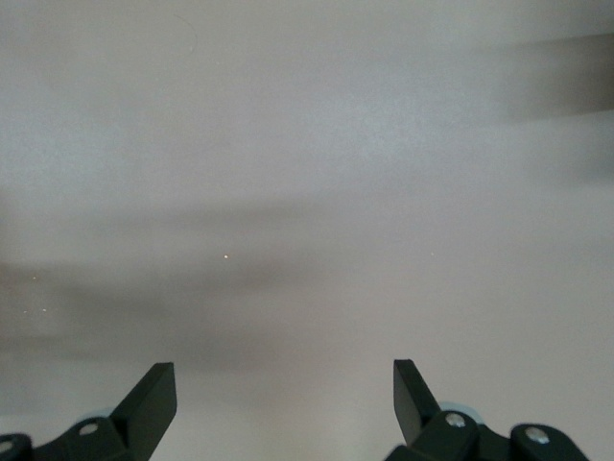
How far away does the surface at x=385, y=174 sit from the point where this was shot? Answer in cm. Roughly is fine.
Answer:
Estimated at 54 cm.
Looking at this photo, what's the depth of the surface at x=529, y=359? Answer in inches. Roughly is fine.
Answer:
Around 23 in.
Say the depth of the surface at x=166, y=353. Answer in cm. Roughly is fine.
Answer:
Approximately 60 cm.
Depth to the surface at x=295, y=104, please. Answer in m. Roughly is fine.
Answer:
0.53 m from the camera.
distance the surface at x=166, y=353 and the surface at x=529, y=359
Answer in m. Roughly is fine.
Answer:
Straight line: 0.58 m.
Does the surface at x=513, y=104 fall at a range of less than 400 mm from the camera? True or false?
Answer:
False.
